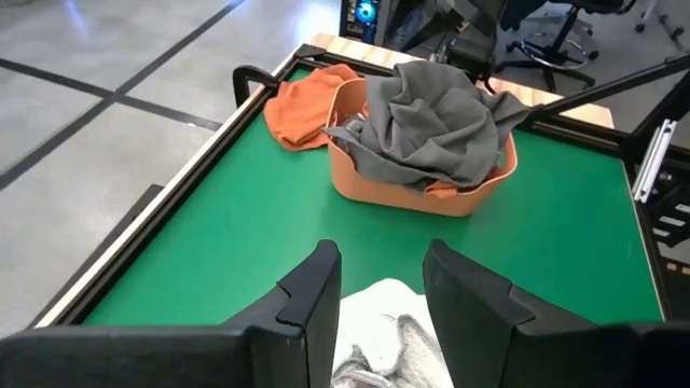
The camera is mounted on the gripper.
the orange basket seen at <372, 188> distance along gripper axis: 0.416m
